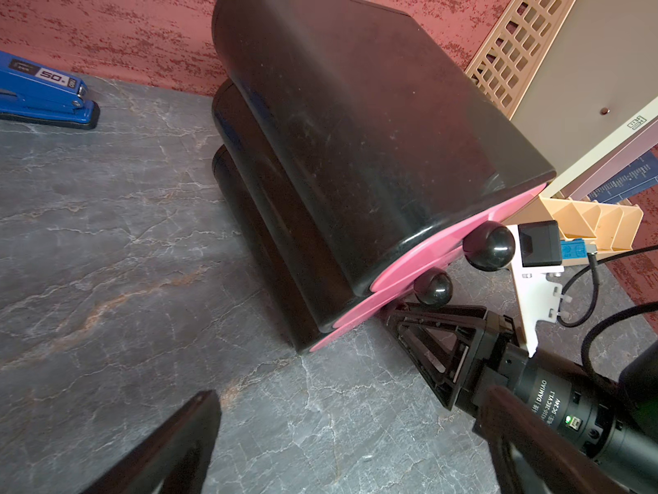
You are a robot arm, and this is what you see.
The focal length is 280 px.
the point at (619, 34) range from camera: 28.3 cm
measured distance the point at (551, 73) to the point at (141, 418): 55.9 cm
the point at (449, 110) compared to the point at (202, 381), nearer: The point at (449, 110)
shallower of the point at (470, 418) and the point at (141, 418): The point at (141, 418)
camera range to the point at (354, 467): 22.2 cm
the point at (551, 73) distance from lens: 34.8 cm
